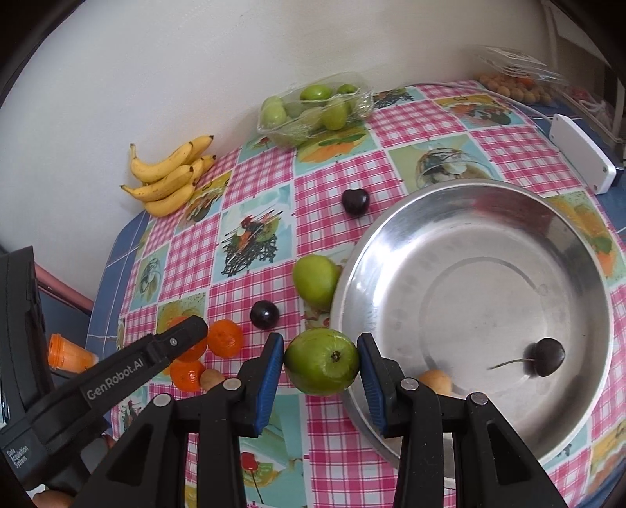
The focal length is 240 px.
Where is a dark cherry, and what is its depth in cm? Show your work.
Location: (264, 313)
Edge pixels: (258, 328), (270, 301)
Apparent span = √((270 - 258)² + (328 - 301)²) = 30 px
True span ≈ 2.7 cm
Distance = focal length × true span / apparent span = 240 × 2.7 / 30 = 21.6 cm
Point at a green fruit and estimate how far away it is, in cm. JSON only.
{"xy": [320, 358], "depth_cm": 10.0}
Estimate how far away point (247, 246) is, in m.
0.282
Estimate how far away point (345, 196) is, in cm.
22.5
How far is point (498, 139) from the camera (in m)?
0.204
